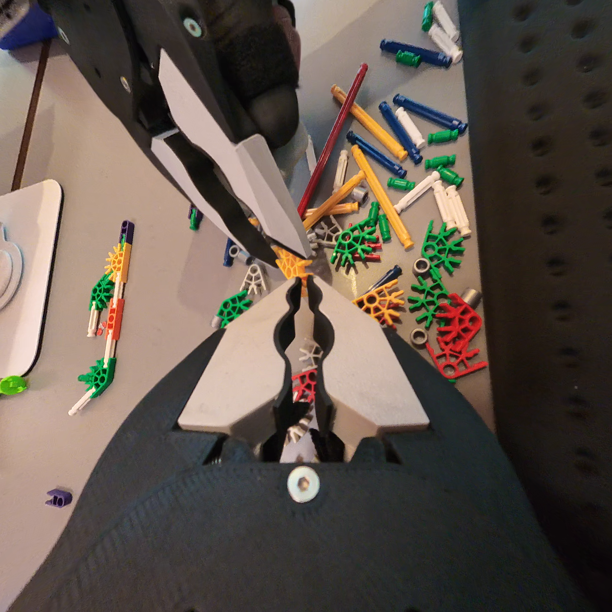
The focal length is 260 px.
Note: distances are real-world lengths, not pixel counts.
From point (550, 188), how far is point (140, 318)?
300 millimetres

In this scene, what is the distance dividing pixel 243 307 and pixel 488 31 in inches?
9.16

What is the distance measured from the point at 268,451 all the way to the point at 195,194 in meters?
0.17

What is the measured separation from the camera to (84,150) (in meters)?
0.30

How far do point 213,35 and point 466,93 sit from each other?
160 mm

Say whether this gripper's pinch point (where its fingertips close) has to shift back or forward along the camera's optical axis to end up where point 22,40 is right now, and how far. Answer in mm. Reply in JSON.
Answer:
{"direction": "forward", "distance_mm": 225}

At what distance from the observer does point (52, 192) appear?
299mm

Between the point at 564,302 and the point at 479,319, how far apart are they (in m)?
0.04

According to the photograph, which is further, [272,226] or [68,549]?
[272,226]

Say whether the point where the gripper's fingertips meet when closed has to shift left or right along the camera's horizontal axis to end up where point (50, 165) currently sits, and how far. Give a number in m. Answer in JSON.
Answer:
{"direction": "left", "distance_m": 0.313}

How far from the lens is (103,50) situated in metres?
0.11

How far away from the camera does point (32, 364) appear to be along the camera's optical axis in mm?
263

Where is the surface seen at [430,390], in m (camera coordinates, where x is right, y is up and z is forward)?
(0.035, -0.024, 0.072)

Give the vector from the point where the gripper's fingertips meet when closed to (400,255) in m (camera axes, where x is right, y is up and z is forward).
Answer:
(0.062, 0.017, 0.017)

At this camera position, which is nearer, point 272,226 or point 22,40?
point 272,226

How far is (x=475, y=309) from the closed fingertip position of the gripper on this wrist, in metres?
0.10

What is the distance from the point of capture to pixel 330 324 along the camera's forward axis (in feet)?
0.32

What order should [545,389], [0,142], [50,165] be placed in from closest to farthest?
[545,389] → [50,165] → [0,142]

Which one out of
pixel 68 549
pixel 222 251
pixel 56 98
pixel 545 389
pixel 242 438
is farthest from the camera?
pixel 56 98

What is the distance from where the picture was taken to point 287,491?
0.05 metres

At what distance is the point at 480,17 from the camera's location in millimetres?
160

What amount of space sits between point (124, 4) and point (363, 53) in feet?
0.58

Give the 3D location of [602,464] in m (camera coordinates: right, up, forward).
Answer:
(0.126, -0.067, 0.109)

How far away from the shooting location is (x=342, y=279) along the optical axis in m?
0.18

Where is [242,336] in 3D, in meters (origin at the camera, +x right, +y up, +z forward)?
(-0.022, -0.011, 0.091)

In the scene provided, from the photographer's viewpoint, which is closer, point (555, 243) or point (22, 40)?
point (555, 243)

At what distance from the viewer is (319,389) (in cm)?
7.3
